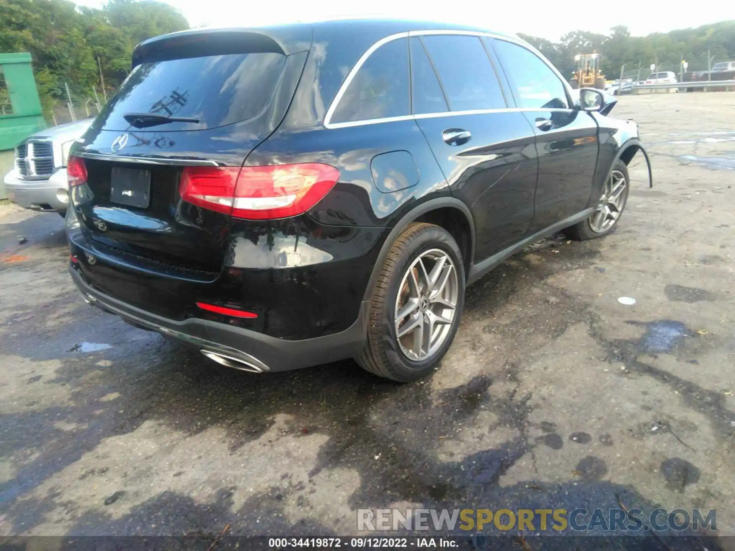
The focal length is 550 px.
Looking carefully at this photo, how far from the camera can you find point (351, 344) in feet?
8.63

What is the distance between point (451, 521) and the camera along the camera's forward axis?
2152 mm

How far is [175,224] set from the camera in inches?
94.7

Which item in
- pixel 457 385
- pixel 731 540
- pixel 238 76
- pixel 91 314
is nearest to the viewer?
pixel 731 540

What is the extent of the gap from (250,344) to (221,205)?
0.60 meters

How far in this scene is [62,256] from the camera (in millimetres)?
5723

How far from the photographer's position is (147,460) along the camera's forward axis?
2.55 metres

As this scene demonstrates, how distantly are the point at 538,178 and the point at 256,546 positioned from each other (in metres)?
2.90

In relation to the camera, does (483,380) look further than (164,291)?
Yes

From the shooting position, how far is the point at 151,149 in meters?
2.47

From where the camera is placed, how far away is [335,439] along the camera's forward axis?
2.63 metres

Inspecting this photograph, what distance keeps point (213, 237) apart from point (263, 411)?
104 centimetres

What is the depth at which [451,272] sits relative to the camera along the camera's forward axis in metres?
3.17

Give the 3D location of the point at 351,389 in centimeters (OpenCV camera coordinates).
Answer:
(-9, 63, 305)

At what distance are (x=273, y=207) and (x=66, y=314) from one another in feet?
9.25

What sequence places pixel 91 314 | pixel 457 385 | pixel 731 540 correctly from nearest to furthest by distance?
pixel 731 540 < pixel 457 385 < pixel 91 314

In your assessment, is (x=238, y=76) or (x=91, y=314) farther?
(x=91, y=314)

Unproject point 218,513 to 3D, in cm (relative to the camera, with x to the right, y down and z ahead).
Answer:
(-60, 95, 223)

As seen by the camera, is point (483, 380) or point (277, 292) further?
point (483, 380)

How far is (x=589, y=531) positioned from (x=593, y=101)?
3.76m

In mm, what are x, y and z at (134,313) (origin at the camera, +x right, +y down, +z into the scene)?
(-1137, 186, 2709)

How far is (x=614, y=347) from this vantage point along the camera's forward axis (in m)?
3.33

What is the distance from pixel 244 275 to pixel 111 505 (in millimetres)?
1096
